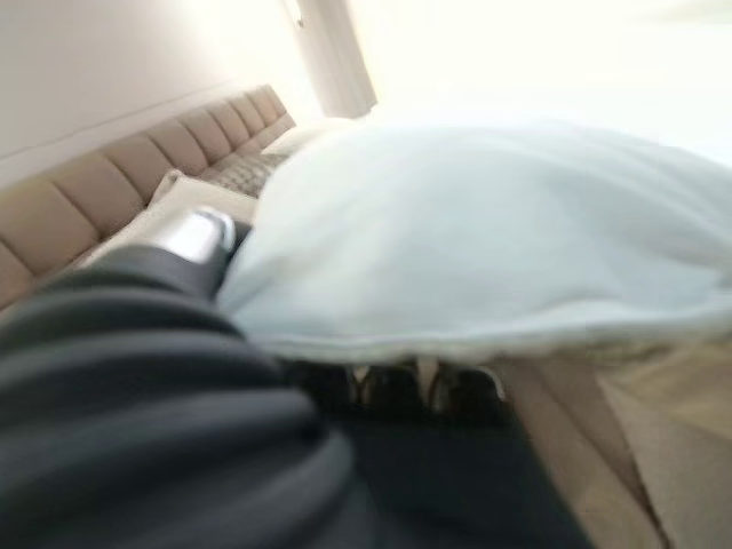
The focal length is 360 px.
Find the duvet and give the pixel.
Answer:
(480,229)

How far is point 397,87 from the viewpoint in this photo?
10.103 ft
